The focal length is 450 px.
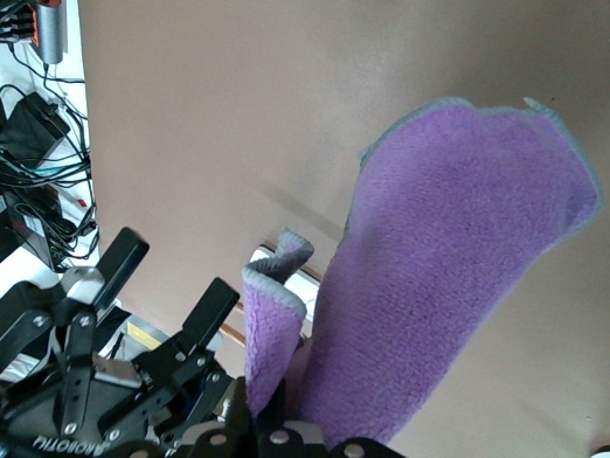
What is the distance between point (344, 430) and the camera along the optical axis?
0.14 meters

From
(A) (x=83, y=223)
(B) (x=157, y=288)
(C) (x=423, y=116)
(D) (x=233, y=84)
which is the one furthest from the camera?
(B) (x=157, y=288)

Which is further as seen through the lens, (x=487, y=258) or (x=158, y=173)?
(x=158, y=173)

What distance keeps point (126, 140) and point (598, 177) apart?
2.016ft

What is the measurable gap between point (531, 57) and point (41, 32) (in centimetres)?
58.3

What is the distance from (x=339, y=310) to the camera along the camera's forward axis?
0.531 feet

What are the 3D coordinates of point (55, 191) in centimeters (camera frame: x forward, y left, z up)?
(91.9, 51.8, 7.9)

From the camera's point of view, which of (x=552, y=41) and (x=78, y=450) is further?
(x=552, y=41)

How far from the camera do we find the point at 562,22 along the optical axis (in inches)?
13.72

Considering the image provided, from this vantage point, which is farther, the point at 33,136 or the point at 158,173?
the point at 33,136

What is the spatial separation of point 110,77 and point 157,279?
0.50m

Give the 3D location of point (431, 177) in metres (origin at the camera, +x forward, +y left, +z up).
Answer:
(0.178, -0.049, 0.020)

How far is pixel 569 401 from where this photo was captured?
65.0cm

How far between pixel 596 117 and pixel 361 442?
0.39 meters

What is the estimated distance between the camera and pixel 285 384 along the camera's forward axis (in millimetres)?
154

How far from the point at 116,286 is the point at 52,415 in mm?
91

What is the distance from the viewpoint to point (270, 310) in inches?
5.35

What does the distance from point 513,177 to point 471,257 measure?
0.04m

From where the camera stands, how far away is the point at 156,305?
1.10m

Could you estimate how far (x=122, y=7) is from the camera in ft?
1.71

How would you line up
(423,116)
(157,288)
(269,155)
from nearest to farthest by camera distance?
(423,116), (269,155), (157,288)

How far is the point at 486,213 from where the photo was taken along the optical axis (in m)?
0.17

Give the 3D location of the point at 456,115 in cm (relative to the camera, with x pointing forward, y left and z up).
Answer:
(19.0, -6.3, 4.7)
